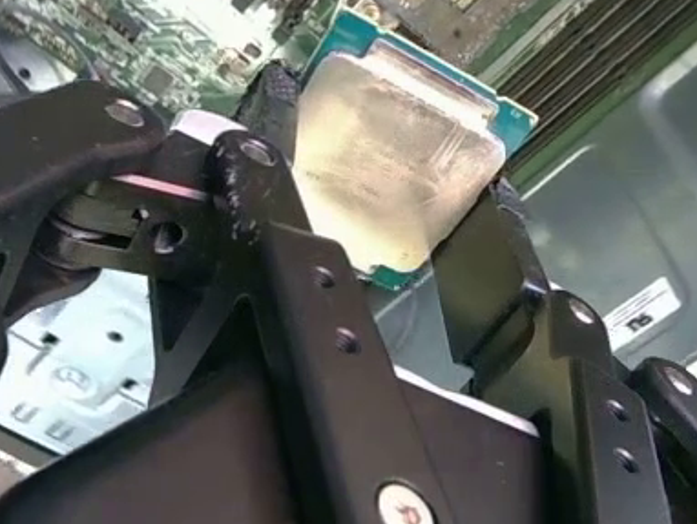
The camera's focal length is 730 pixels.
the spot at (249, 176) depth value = 105 mm
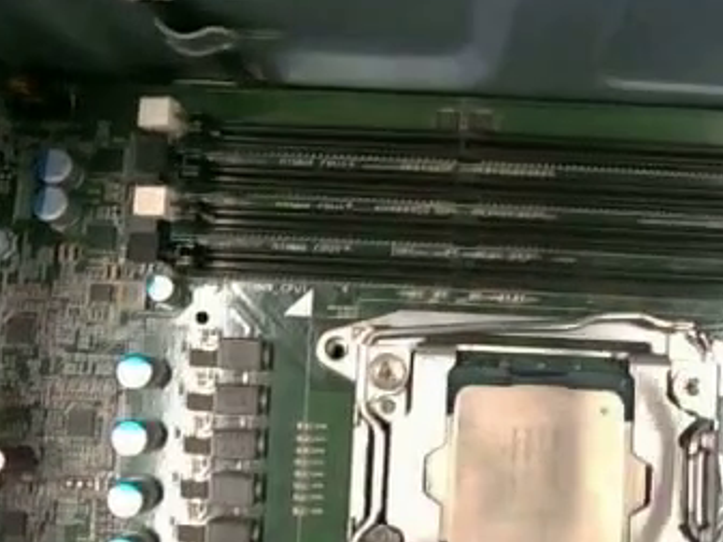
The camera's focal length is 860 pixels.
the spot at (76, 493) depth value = 199 mm
